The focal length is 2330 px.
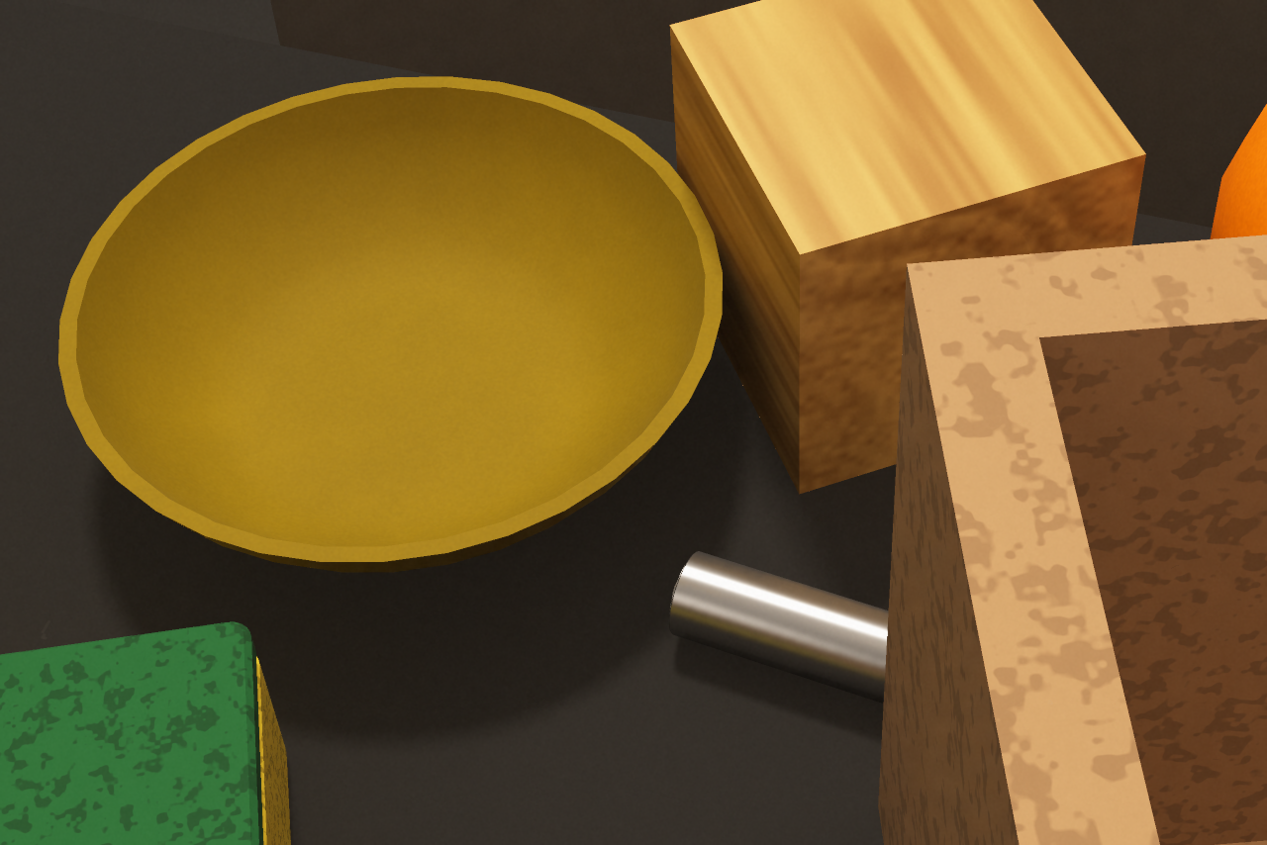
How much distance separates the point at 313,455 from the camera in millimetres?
408

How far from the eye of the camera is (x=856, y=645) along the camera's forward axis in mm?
365

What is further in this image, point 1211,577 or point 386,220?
point 386,220

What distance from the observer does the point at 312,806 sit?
366mm

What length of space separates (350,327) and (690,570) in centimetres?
9.1

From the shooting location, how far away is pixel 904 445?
0.287 metres

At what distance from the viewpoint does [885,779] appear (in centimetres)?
34.6

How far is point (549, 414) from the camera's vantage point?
0.412 metres

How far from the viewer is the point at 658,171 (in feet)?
1.360

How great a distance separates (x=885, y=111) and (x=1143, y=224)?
0.085m

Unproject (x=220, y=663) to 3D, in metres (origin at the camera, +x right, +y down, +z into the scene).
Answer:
(-0.061, 0.035, 0.343)

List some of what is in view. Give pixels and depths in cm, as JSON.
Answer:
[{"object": "bowl", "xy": [391, 323], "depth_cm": 42.8}]

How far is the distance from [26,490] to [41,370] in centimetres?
2.9

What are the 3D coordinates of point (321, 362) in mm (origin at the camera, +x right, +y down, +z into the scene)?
(-57, -11, 422)

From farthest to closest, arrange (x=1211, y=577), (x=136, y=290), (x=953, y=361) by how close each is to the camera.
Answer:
(x=136, y=290)
(x=1211, y=577)
(x=953, y=361)

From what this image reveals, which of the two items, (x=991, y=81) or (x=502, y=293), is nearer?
(x=991, y=81)

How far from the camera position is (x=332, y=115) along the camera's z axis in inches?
17.05

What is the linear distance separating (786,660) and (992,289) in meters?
0.117
